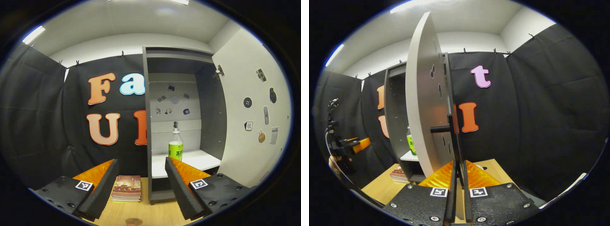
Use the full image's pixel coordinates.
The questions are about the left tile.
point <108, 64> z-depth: 34.3 inches
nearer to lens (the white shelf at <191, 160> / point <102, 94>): the white shelf at <191, 160>
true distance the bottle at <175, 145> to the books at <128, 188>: 17.3 inches
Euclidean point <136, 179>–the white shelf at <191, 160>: 15.7 inches
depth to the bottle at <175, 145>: 15.1 inches
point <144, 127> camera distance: 31.2 inches
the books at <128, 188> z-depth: 17.3 inches
